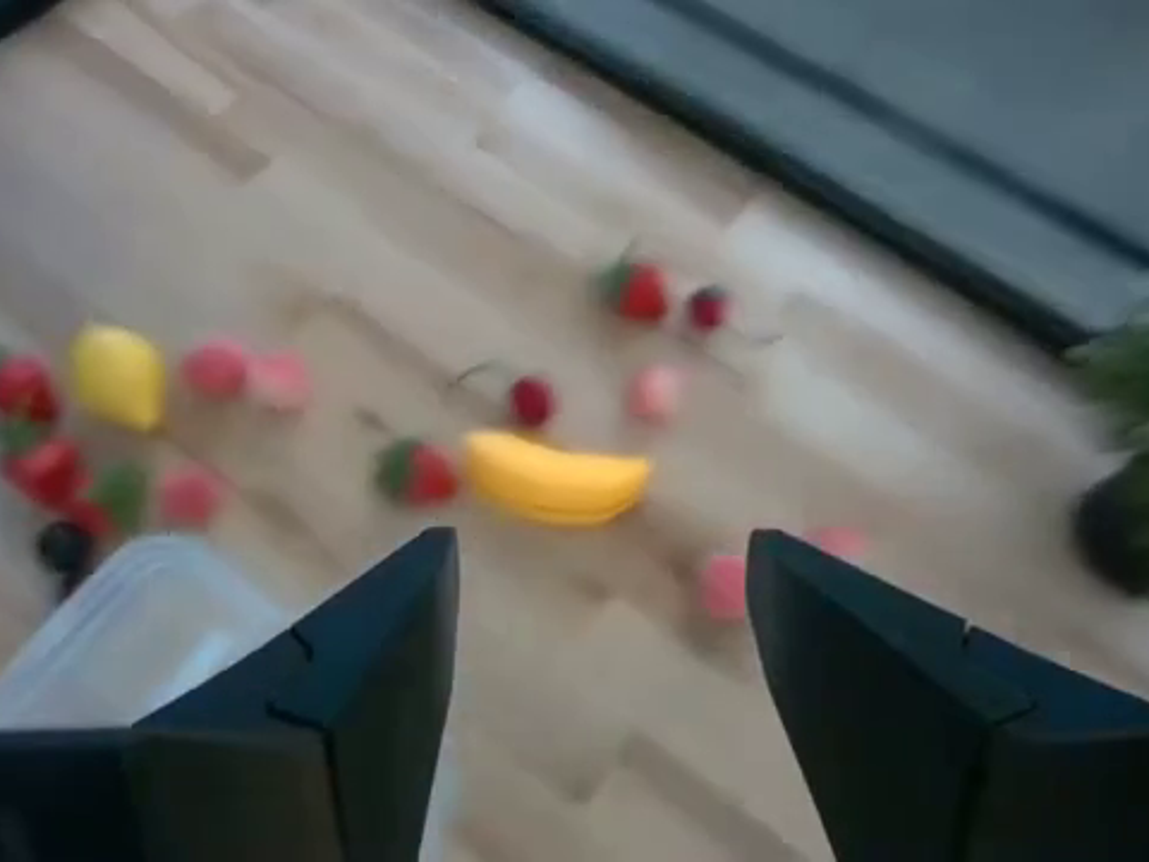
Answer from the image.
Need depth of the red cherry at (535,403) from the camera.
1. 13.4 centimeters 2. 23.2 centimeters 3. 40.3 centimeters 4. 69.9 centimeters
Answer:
3
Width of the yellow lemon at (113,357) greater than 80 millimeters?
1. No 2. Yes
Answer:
1
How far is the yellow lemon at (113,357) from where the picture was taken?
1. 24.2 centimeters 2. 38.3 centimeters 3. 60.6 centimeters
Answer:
2
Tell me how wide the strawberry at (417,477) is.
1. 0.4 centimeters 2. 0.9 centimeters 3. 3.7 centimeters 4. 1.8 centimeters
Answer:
3
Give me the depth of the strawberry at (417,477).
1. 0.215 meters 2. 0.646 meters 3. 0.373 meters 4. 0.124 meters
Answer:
3
